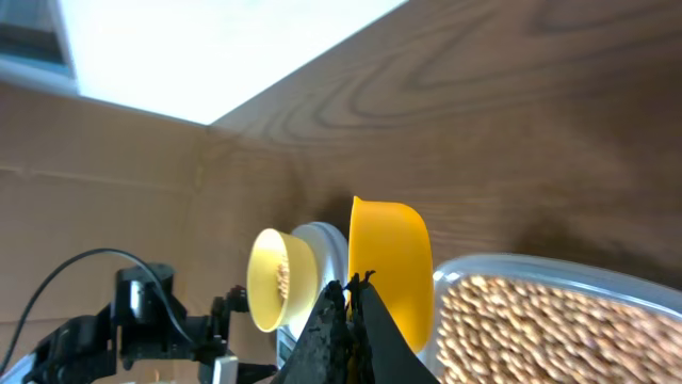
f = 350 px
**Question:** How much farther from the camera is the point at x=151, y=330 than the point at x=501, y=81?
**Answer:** 16.1 centimeters

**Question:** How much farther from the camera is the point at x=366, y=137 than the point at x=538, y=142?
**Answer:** 17.5 centimeters

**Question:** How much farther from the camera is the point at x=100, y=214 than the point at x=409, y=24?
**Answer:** 58.2 centimeters

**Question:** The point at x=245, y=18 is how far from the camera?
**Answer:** 50.3 centimeters

